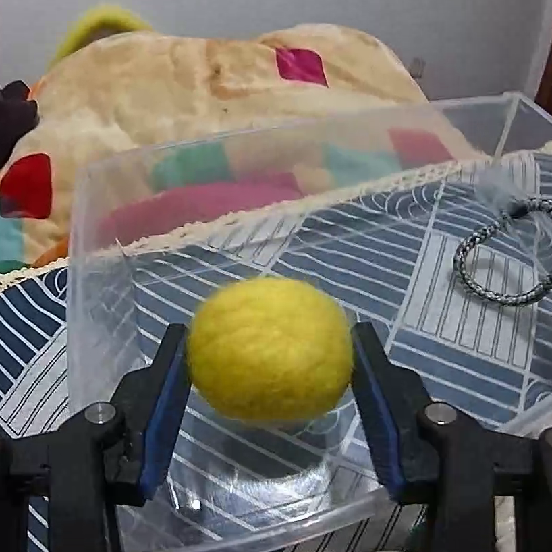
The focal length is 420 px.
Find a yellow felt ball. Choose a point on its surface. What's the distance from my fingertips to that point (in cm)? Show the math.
Where the fingertips would meet: at (272, 339), depth ~ 13.1 cm
Yellow felt ball: at (270, 343), depth ~ 9.2 cm
Forward = object depth - fingertip depth = 9.2 - 13.1 = -3.9 cm
Right of the fingertips ~ 0.0 cm
Down from the fingertips ~ -0.9 cm
Total distance = sqrt(forward**2 + right**2 + down**2) = sqrt((-3.9)**2 + 0.0**2 + (-0.9)**2) = 4.0 cm
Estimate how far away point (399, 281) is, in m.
0.212
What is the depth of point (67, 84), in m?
0.576
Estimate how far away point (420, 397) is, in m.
0.083
